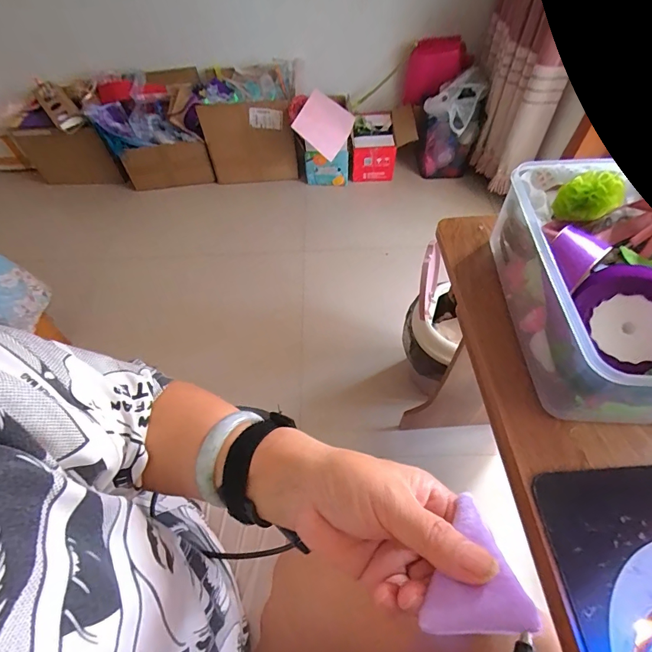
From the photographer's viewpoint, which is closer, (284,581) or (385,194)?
(284,581)

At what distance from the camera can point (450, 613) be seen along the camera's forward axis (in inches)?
6.68

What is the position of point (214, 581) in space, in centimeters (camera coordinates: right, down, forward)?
(-9.8, 22.5, 33.1)

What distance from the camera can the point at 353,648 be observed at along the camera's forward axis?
37.2 cm

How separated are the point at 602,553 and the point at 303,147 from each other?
147.5 cm

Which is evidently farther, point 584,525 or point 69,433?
point 584,525

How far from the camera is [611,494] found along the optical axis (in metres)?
0.31

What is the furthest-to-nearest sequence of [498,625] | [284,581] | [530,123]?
[530,123], [284,581], [498,625]

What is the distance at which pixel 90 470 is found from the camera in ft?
0.74

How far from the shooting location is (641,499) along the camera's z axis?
0.30 m

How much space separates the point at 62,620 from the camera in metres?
0.18

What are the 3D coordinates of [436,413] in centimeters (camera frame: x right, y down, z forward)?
(29.0, 22.9, 98.8)

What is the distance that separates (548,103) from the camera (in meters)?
1.17

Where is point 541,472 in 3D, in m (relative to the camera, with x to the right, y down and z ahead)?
(0.185, 0.126, 0.322)

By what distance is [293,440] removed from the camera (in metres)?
0.25

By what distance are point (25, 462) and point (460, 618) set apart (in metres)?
0.22

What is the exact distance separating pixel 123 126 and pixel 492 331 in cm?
173.1

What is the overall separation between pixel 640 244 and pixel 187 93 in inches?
65.17

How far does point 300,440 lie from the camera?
25.1 cm

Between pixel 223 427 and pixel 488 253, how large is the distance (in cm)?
36.8

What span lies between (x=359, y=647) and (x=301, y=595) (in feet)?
0.24

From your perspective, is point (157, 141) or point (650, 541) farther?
point (157, 141)

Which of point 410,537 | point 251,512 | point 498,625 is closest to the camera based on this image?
point 498,625
